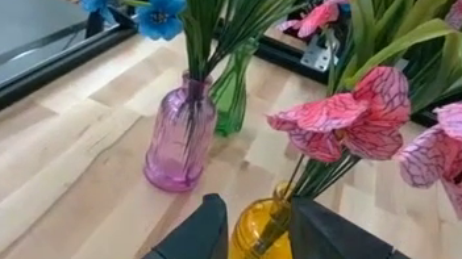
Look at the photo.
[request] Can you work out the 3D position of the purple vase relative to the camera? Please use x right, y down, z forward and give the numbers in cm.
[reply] -3.7, -1.5, 42.0
